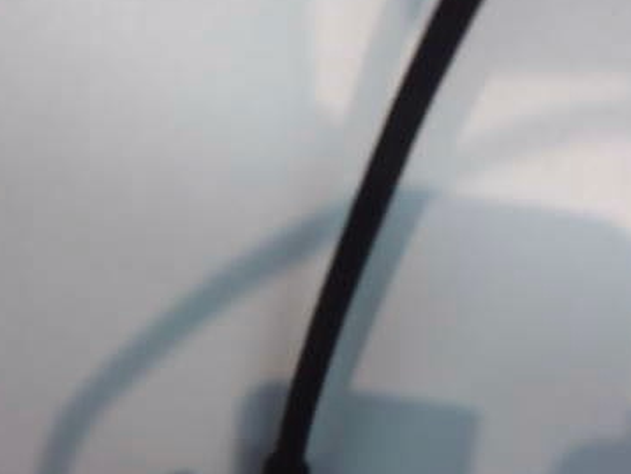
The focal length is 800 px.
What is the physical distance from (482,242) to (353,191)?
0.051 feet

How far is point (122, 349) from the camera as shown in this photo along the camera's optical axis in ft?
0.336

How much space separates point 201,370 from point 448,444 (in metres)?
0.032

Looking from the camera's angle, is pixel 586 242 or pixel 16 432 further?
pixel 16 432

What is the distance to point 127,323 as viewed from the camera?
0.101m

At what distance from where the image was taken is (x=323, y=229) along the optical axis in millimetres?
93

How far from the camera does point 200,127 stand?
0.091 metres

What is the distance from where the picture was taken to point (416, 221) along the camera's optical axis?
9.0cm

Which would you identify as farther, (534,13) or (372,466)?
(372,466)

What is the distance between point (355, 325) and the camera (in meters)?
0.096

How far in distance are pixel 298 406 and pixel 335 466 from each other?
0.045 feet

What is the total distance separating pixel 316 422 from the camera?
0.101m

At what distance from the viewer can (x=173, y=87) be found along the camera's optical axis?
0.295 ft

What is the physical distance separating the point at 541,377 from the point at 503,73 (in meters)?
0.036

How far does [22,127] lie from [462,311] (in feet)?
0.184

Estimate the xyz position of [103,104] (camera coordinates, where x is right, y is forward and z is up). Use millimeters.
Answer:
(-24, 92, 15)

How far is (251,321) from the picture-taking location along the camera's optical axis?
98 millimetres

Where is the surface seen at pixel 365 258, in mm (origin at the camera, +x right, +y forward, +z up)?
(5, 87, -2)

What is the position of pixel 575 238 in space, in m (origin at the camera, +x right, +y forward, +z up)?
(0.028, 0.088, 0.000)
